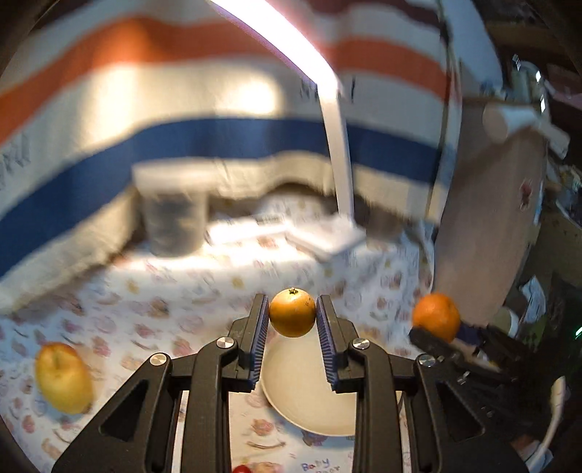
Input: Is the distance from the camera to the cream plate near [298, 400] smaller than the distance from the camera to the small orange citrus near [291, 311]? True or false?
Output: false
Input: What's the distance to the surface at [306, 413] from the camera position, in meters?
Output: 0.21 m
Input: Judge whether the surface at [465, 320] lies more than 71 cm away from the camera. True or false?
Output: false
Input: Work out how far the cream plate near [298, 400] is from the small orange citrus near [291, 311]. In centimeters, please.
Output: 19 cm
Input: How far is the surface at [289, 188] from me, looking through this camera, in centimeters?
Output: 38 cm
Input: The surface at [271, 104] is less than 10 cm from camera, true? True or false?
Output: false
